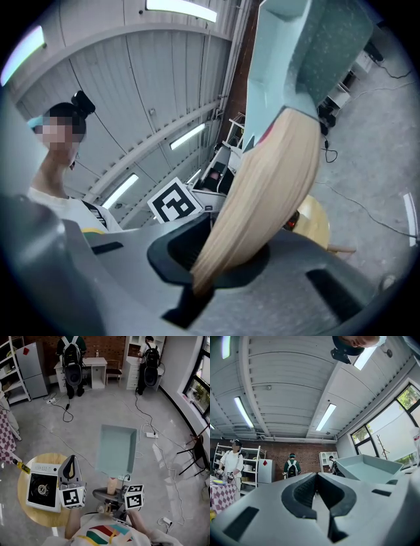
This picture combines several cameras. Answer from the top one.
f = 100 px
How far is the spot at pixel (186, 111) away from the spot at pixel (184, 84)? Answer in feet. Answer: 2.3 feet
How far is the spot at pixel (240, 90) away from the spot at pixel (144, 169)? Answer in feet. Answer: 11.6 feet
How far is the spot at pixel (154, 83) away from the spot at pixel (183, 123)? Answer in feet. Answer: 3.8 feet
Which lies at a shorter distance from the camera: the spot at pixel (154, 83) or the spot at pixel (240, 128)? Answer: The spot at pixel (154, 83)
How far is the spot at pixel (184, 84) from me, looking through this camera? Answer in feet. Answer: 5.6 feet
